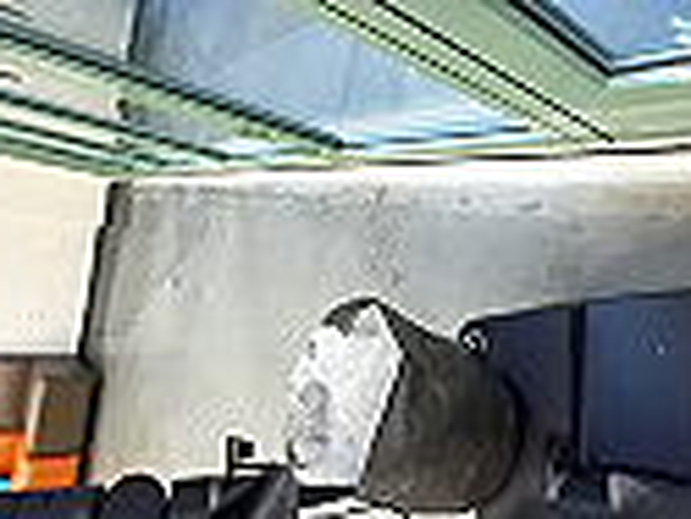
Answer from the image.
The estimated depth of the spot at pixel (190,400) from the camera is 235 centimeters.
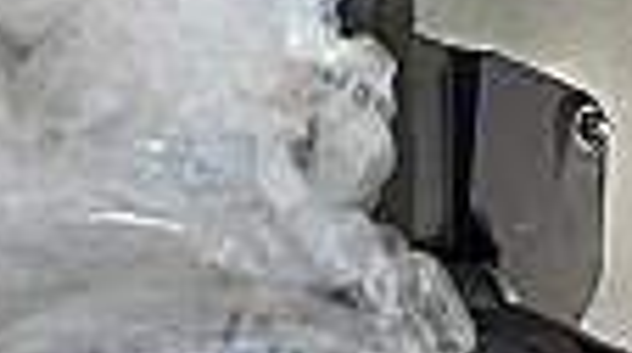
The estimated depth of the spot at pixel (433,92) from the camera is 57 centimeters.
